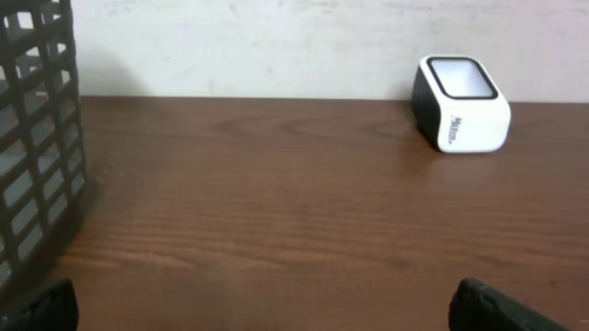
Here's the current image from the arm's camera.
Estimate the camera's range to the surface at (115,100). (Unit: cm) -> 57.7 cm from the camera.
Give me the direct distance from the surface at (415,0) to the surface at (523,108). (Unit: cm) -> It's about 24.5 cm.
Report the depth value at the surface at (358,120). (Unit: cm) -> It's roughly 56.2 cm from the lens.
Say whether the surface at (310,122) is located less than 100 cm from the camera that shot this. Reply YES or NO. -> YES.
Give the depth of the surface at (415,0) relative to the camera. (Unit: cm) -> Close to 54.6 cm.
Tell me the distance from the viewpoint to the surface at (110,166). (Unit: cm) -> The surface at (110,166) sits about 43.0 cm away.
